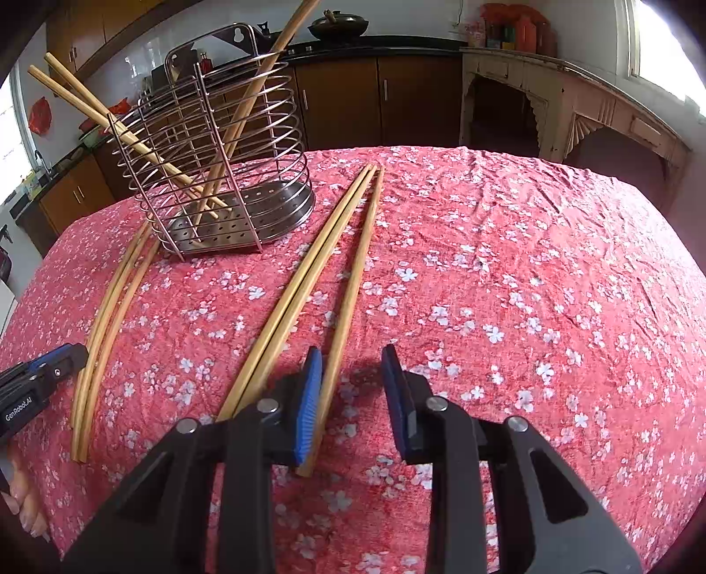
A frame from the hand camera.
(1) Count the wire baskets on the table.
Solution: One
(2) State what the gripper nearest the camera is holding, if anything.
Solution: The gripper isn't holding anything; its jaws are open above the table.
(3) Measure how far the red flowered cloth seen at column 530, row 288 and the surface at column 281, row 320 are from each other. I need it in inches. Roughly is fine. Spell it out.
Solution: six inches
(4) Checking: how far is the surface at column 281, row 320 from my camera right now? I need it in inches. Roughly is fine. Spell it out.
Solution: six inches
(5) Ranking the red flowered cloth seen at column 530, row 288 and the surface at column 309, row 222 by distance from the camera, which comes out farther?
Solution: the surface at column 309, row 222
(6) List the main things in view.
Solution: In view are a metal wire basket, wooden chopsticks, a table with a red floral cloth, gripper jaws, part of a second gripper, a hand, cabinets, a dark countertop with a lidded pan, and windows.
